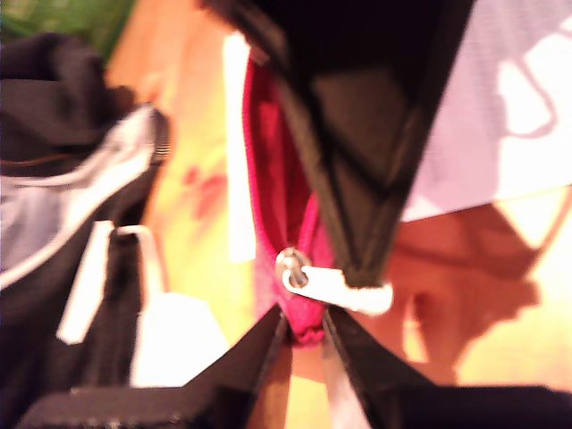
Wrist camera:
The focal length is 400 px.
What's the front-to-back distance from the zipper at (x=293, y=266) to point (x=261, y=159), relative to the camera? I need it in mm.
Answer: 21 mm
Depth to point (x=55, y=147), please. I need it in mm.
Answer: 347 mm
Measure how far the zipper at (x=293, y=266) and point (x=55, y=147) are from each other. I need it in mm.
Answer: 317 mm
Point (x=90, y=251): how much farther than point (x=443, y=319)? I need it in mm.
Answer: 149 mm
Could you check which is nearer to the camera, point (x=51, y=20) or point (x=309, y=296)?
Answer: Point (x=309, y=296)
